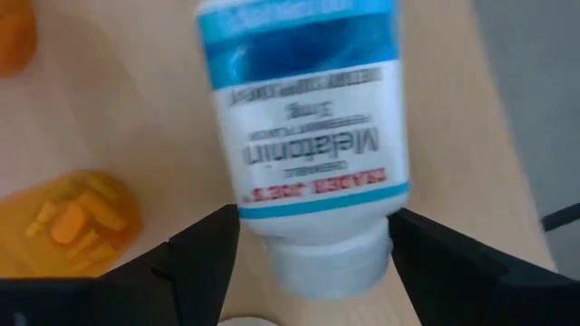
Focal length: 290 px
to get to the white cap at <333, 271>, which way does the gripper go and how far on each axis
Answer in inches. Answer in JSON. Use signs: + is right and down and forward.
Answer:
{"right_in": 0.1, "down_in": 0.2, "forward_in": -1.0}
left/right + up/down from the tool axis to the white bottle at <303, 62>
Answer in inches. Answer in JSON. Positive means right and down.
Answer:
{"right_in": -0.3, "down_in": -2.1}
